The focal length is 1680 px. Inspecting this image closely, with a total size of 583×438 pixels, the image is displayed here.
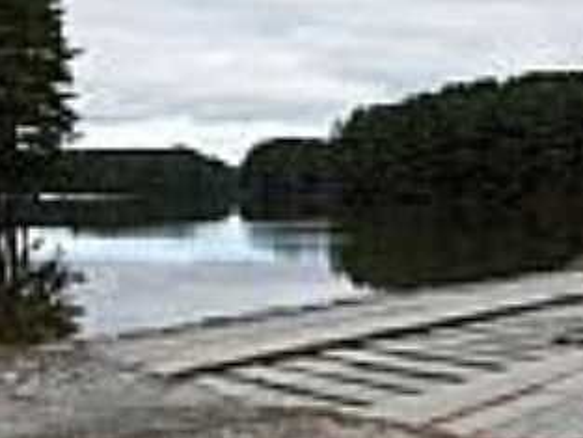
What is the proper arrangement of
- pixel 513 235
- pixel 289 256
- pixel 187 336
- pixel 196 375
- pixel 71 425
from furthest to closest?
pixel 513 235
pixel 289 256
pixel 187 336
pixel 196 375
pixel 71 425

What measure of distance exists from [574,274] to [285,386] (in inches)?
556

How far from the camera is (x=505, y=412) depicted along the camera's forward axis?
11.5 meters

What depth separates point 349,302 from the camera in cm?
1930

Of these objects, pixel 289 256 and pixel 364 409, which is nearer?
pixel 364 409

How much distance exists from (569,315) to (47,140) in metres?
62.1

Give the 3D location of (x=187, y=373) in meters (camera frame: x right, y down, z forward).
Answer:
(-0.80, 1.19, 12.86)

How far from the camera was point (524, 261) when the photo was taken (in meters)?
48.7

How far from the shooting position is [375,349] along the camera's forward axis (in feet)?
48.7

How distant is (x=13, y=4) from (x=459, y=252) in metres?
26.4

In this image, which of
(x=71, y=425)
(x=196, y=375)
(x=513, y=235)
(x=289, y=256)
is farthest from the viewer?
(x=513, y=235)

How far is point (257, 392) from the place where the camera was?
12230mm

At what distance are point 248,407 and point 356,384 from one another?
1.56 meters

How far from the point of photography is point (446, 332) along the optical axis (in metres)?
16.4

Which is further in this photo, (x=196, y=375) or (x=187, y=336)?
(x=187, y=336)

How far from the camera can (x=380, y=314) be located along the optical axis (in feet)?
58.8

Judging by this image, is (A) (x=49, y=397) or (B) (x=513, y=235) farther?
(B) (x=513, y=235)

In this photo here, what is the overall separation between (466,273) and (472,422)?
3280 cm

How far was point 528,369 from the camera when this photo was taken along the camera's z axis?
13556mm

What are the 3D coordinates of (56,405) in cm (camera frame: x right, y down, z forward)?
(-159, 126, 1137)

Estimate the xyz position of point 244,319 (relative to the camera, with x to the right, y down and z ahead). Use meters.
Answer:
(-0.47, 1.01, 16.83)

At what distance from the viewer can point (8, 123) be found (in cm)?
7417

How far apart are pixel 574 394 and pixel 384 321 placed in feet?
15.6
